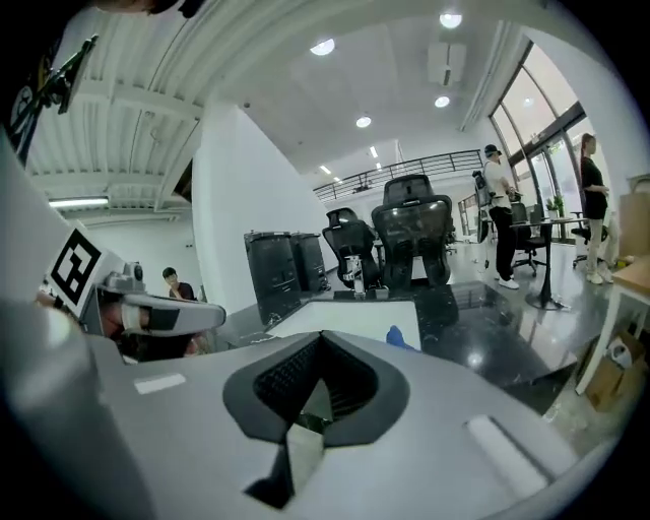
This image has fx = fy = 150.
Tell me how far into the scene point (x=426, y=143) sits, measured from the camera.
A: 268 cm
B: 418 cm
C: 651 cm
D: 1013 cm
B: 418 cm
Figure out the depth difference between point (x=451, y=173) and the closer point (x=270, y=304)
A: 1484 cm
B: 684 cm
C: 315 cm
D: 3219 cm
C: 315 cm
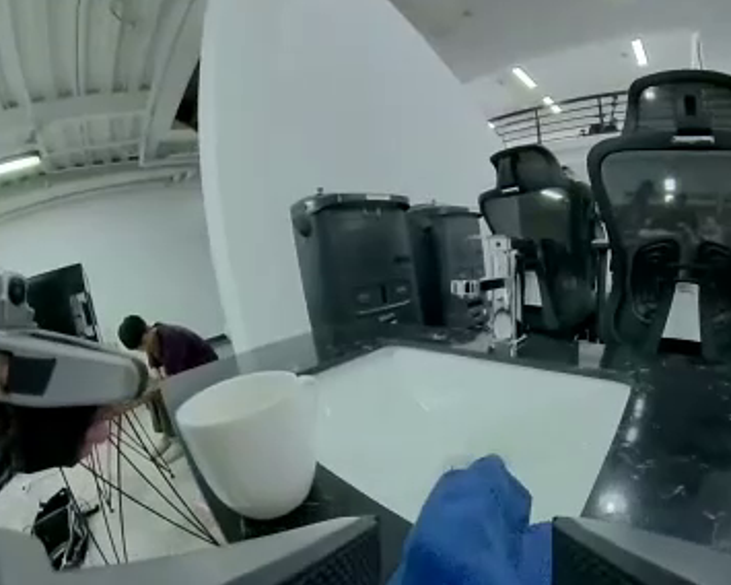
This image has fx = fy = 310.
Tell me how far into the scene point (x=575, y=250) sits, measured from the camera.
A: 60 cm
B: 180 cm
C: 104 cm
C: 104 cm
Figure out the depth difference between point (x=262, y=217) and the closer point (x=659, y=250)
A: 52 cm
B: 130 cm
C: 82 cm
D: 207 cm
A: 52 cm
